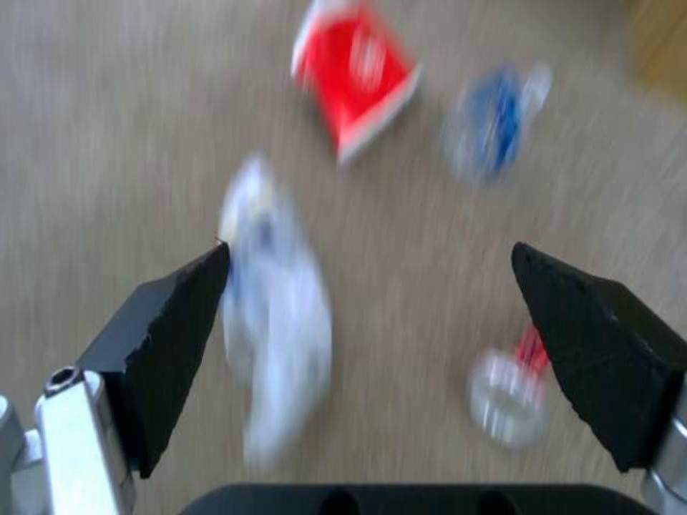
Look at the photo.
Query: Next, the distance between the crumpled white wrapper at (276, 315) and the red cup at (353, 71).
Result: 210 mm
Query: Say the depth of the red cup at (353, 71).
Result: 337 mm
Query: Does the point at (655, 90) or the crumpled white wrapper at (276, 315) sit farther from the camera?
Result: the point at (655, 90)
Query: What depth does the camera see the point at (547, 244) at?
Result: 327 mm
